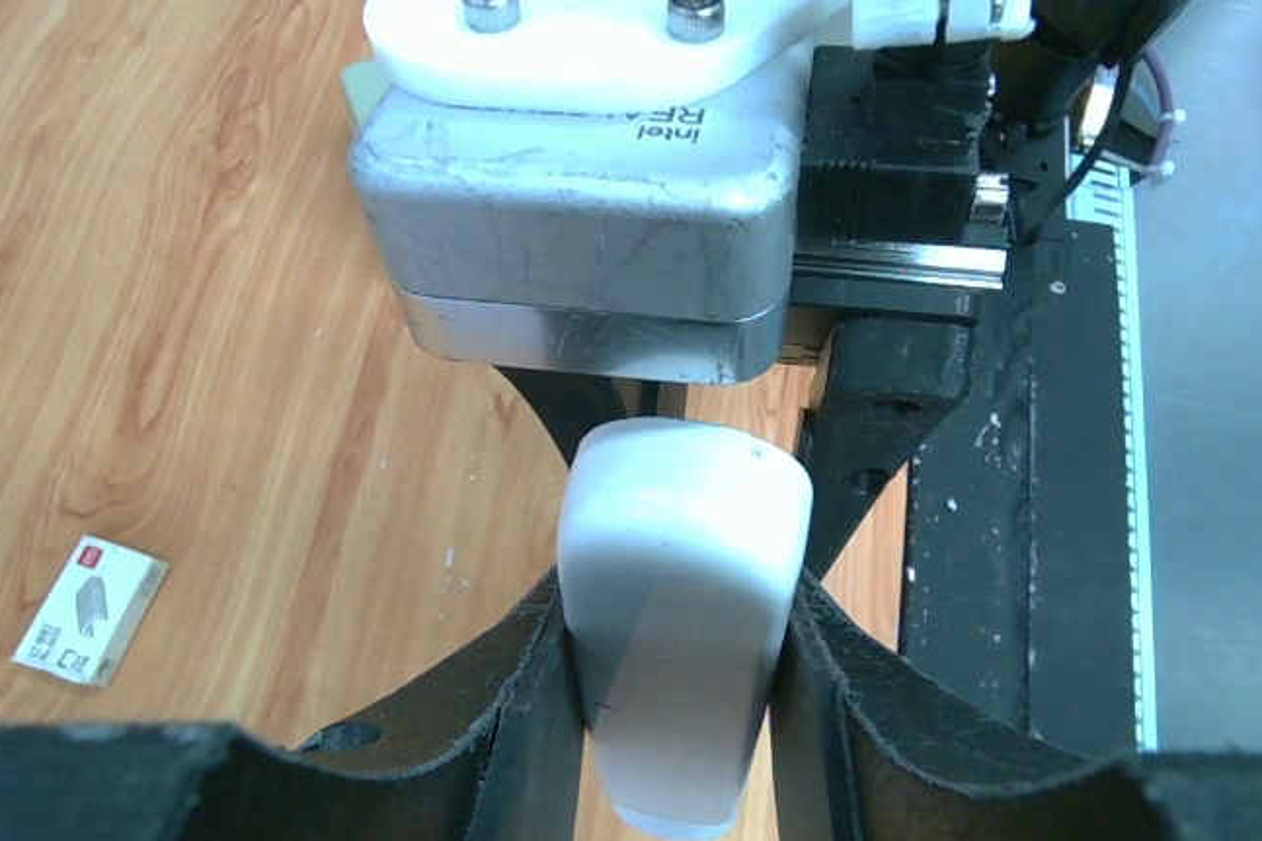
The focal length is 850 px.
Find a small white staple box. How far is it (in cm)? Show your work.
Pixel: (84, 625)
Edge pixels: (57, 676), (124, 548)
Apparent size = √((124 − 57)² + (676 − 548)²) = 144 px
True size ≈ 5.3 cm
Distance from the camera = focal length × true size ÷ apparent size = 850 × 5.3 ÷ 144 = 31.3 cm
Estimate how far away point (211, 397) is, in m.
0.384
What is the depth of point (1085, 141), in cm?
51.6
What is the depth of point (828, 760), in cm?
8.7
